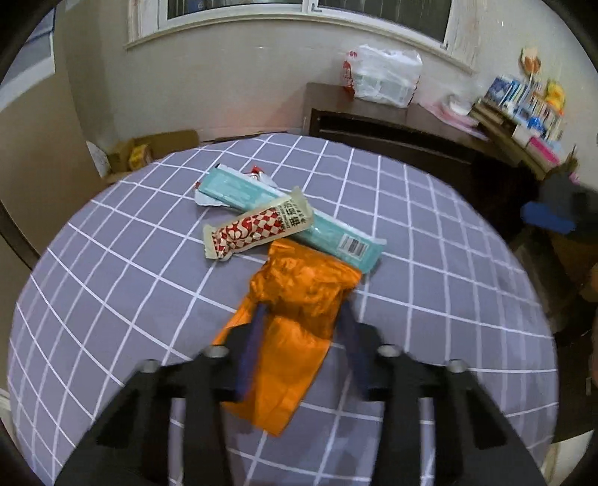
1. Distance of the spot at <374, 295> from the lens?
Roughly 14.3 centimeters
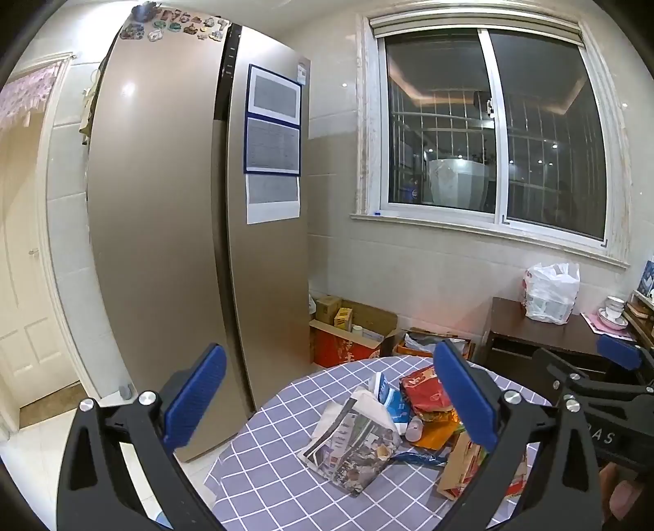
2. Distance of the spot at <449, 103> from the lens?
Roughly 105.6 centimeters
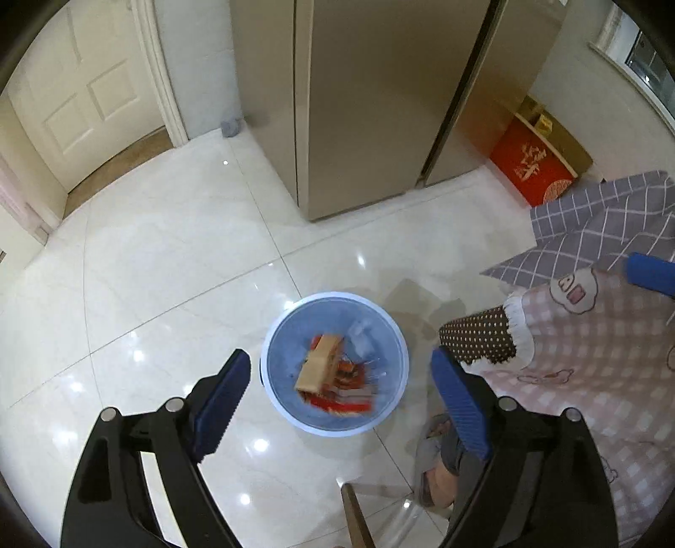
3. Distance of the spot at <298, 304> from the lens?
Roughly 45.9 centimeters
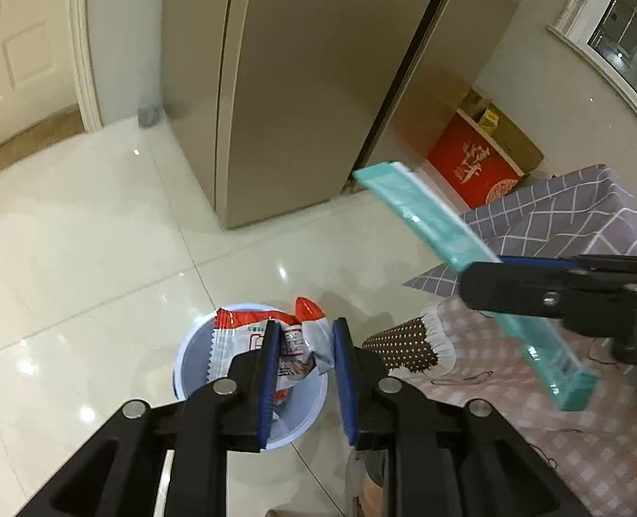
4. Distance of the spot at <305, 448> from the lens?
Roughly 62.3 centimeters
